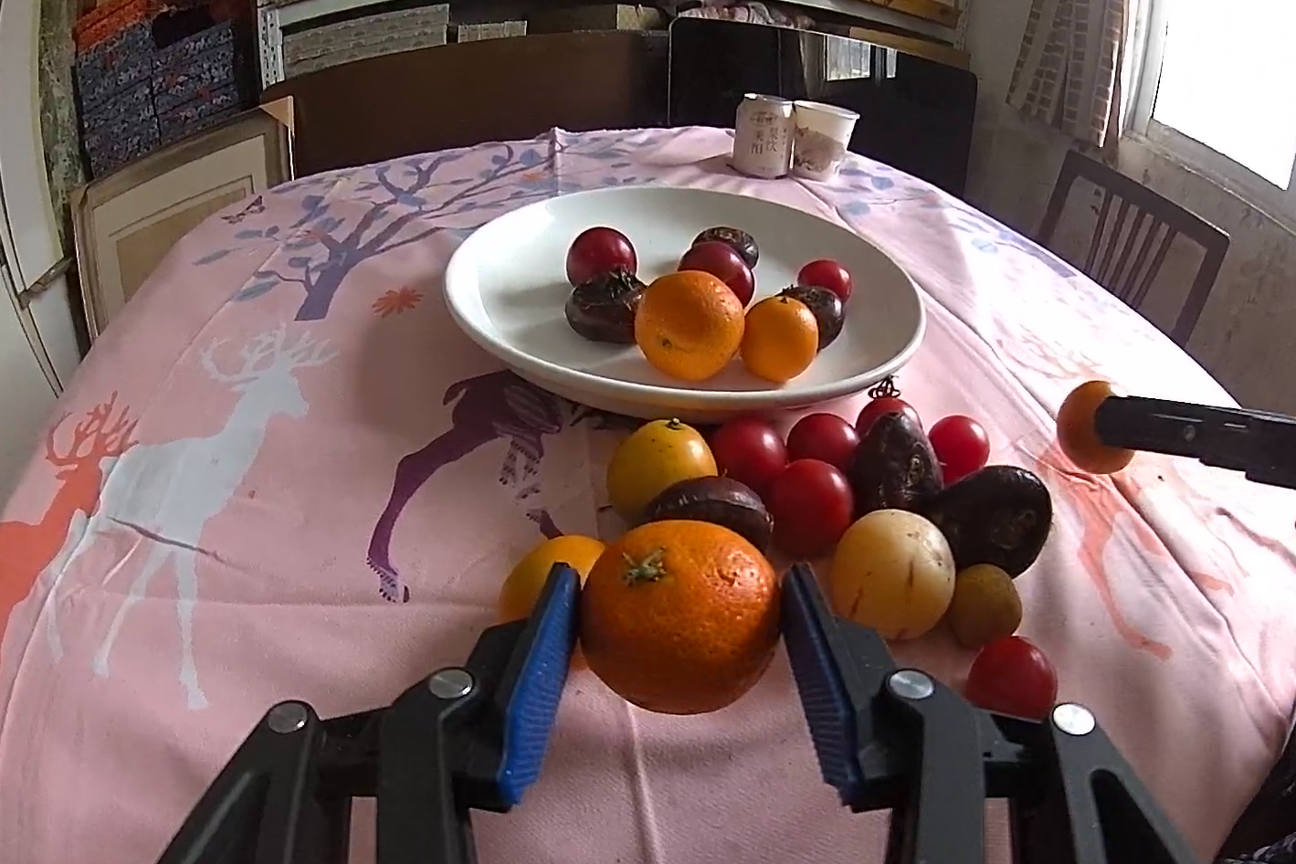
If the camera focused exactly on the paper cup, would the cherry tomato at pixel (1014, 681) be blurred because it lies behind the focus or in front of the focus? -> in front of the focus
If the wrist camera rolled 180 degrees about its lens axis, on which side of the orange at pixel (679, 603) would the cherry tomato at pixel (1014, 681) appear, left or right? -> left
